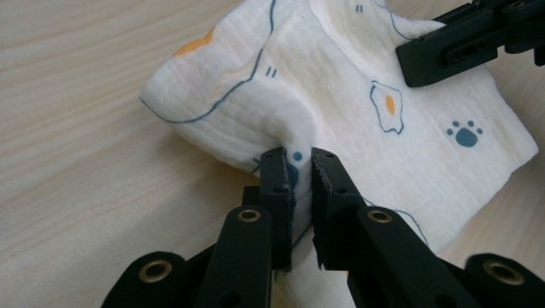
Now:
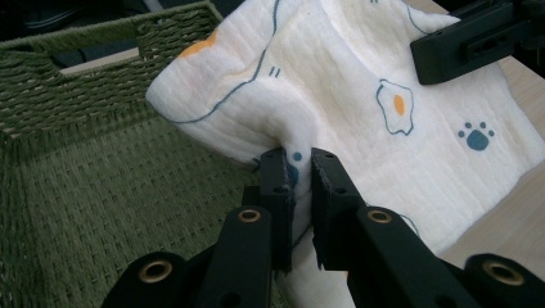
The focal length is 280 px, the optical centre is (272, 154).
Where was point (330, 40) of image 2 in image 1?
moved
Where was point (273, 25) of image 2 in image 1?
moved
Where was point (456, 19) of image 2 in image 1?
moved
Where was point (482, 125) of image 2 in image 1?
moved
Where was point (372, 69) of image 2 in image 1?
moved
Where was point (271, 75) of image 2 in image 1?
moved
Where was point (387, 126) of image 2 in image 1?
moved
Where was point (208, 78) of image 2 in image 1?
moved
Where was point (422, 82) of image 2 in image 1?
moved
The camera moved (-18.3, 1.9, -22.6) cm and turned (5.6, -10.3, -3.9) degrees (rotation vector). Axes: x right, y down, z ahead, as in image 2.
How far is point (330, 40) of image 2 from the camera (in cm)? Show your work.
In image 1: it moved, so can't triangulate
Estimated depth ≈ 10.4 cm
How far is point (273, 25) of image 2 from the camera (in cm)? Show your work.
In image 1: it moved, so can't triangulate
Estimated depth ≈ 9.9 cm
